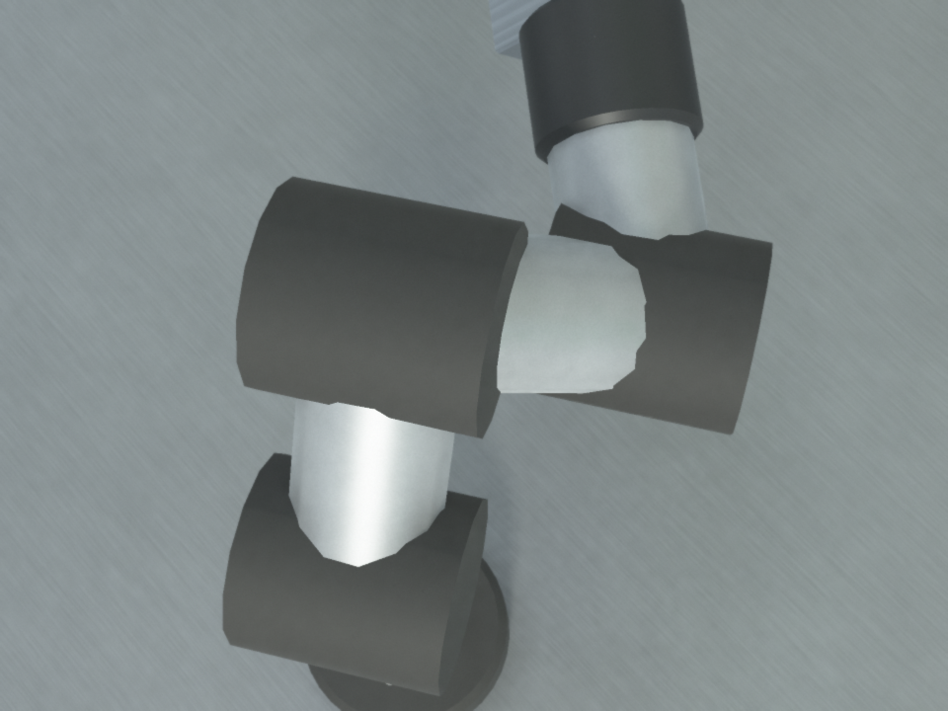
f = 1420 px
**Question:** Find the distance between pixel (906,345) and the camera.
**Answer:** around 739 mm

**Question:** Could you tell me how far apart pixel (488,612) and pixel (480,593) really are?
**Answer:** around 10 mm

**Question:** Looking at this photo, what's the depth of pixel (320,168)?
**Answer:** around 793 mm

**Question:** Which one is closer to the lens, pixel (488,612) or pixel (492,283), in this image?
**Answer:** pixel (492,283)

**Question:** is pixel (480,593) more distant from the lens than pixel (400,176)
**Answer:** no

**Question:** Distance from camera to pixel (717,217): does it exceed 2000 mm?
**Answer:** no

